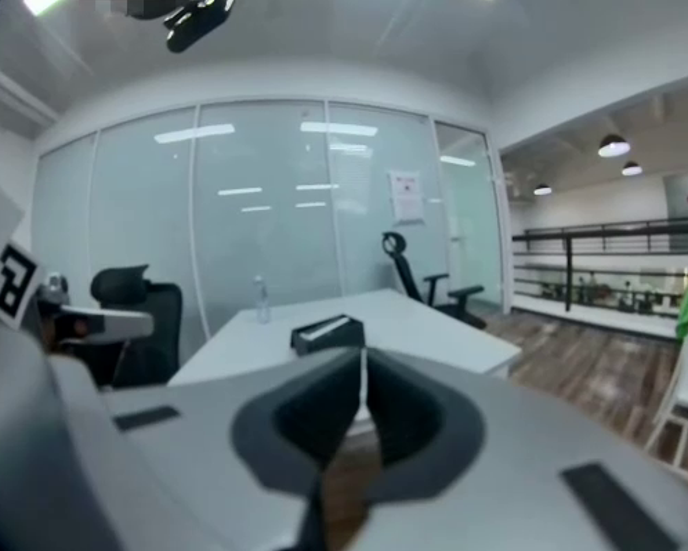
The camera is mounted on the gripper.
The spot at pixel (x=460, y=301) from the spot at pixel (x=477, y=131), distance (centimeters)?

216.0cm

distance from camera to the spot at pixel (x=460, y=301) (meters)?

1.192m

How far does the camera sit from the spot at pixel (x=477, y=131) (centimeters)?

183.3cm

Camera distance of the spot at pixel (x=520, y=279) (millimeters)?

2516mm

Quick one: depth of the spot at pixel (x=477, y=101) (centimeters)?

177.1cm

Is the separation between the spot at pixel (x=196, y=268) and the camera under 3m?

Yes

